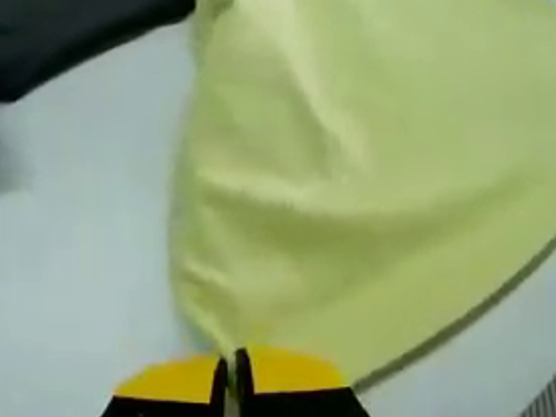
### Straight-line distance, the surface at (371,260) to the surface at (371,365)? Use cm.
3.7 centimeters

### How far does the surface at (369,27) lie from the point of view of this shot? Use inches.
8.2 inches

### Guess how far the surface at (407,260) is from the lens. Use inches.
6.1 inches

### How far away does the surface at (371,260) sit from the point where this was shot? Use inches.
5.9 inches

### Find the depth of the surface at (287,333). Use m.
0.137 meters

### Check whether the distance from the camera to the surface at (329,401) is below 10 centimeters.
yes

